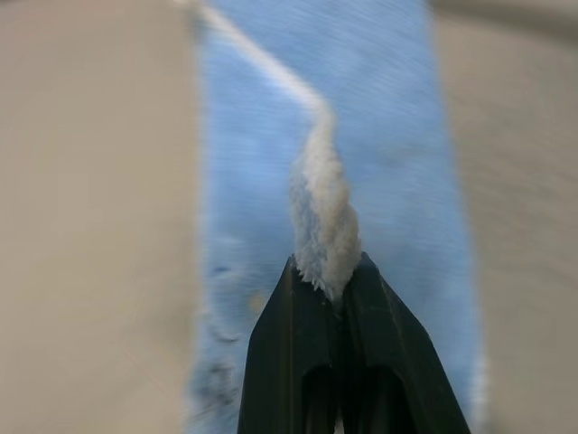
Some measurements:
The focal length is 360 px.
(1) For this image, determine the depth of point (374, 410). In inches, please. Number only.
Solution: 2.5
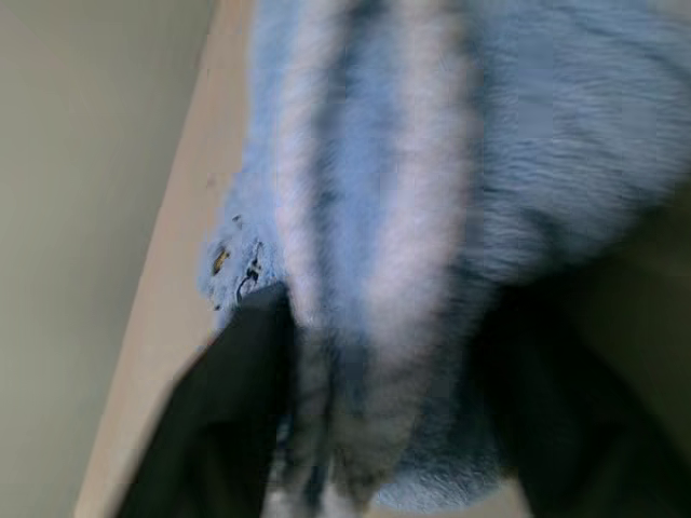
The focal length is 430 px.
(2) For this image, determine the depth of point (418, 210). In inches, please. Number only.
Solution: 2.5
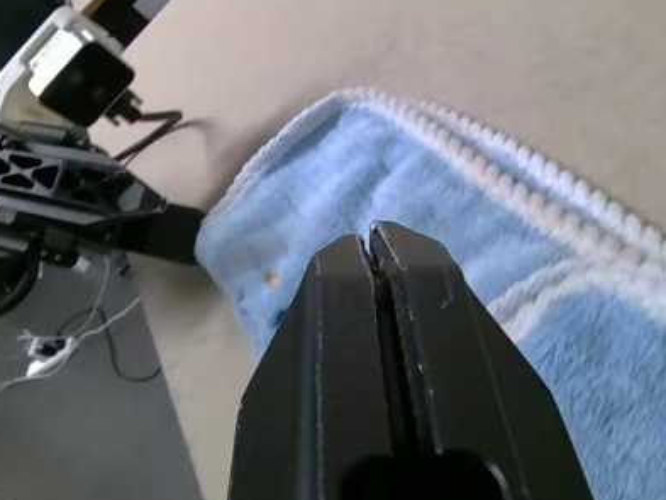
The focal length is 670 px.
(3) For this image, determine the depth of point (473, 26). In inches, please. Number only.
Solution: 11.4
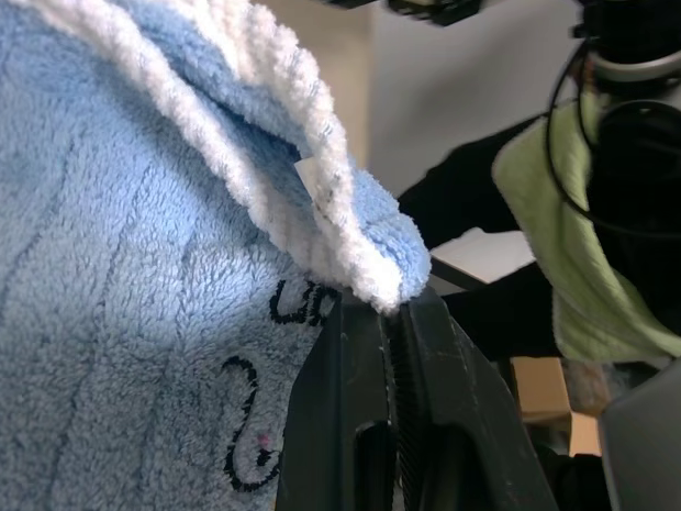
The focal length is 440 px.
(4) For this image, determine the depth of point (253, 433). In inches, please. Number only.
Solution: 3.6
